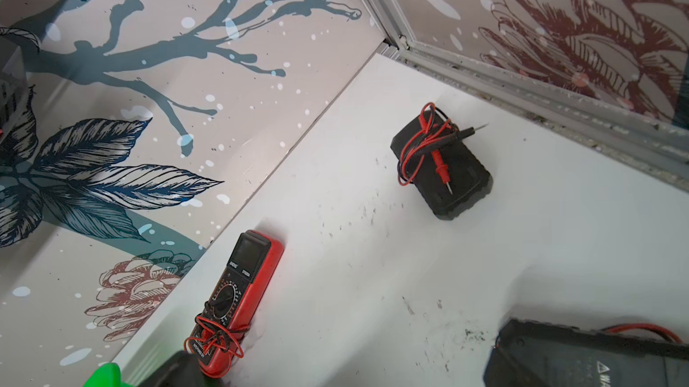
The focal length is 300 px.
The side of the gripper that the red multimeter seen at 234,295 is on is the left.
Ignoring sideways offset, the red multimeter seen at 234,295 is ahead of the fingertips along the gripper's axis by 27 centimeters.
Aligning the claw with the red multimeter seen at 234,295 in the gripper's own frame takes 16 centimeters left and 23 centimeters down.
